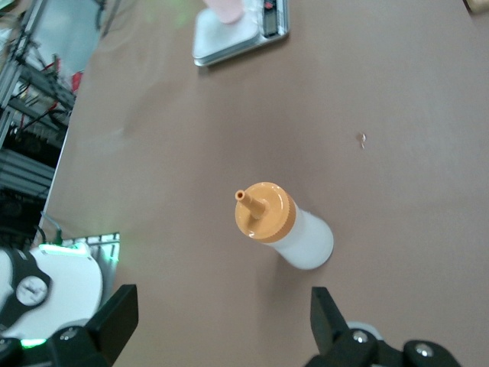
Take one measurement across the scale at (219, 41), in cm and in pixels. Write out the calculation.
Actual size: about 20.0 cm
Edges: (194, 40), (288, 19)
Size in pixels = sqrt((288 - 194)^2 + (40 - 19)^2) = 96 px
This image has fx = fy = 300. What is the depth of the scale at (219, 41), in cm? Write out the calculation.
Distance from the camera = focal length * actual size / size in pixels = 300 * 20.0 / 96 = 62.5 cm
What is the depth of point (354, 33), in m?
0.492
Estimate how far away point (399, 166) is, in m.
0.381
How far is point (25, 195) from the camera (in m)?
1.329
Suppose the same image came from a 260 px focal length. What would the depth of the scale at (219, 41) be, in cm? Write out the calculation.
Distance from the camera = focal length * actual size / size in pixels = 260 * 20.0 / 96 = 54.2 cm
